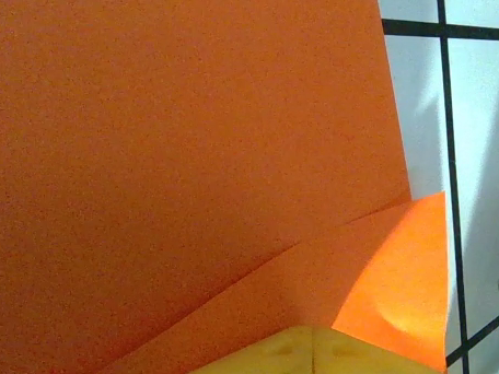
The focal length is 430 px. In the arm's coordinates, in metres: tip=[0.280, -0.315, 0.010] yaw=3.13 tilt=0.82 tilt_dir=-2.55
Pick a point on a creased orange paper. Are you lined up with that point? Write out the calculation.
Creased orange paper: pixel (180, 179)
Going straight down, the gripper lands at: (301, 347)
Gap right in the picture ≈ -0.028 m
Gap up in the picture ≈ 0.037 m
Picture right, in the arm's axes = (cos(yaw), sin(yaw)) = (cos(3.13), sin(3.13)) = (-1.000, 0.012)
Picture up, in the arm's axes = (-sin(yaw), cos(yaw)) = (-0.012, -1.000)
Move = gap right · picture right + gap up · picture up = -0.028 · (-1.000, 0.012) + 0.037 · (-0.012, -1.000) = (0.028, -0.037) m
Goal = tip + move = (0.280, -0.315) + (0.028, -0.037) = (0.308, -0.352) m
Distance to move = √(0.028² + (-0.037)²) = 0.046 m
Lined up (within 0.02 m)? 0.046 ≥ 0.02, so no
